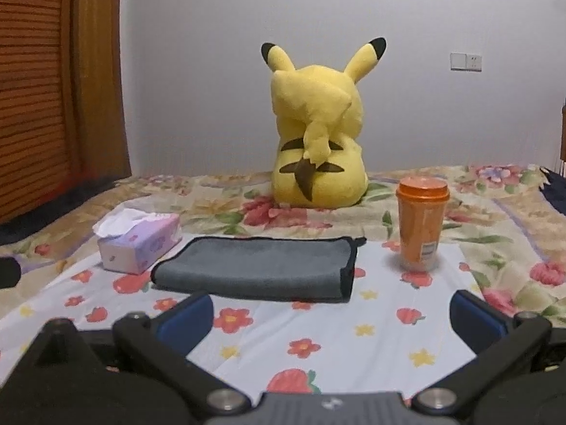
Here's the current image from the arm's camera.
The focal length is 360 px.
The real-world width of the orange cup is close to 0.06 m.
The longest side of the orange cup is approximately 0.14 m.
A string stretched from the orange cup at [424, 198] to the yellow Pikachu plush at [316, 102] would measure 0.40 m.
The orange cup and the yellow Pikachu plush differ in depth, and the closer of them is the orange cup.
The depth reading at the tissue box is 0.51 m.
